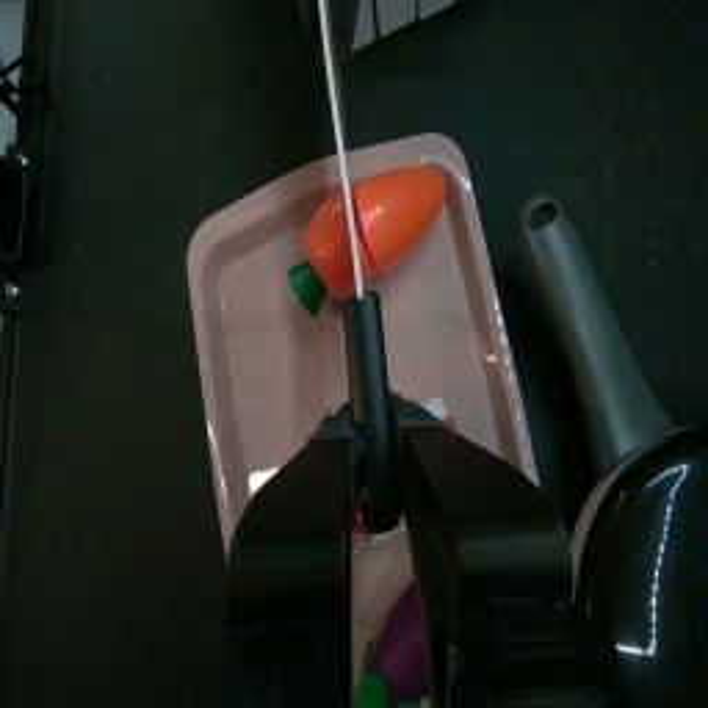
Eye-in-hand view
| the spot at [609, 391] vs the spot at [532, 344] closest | spot at [609, 391] |
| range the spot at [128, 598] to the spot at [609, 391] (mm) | 239 |
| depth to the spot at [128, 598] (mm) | 222 |
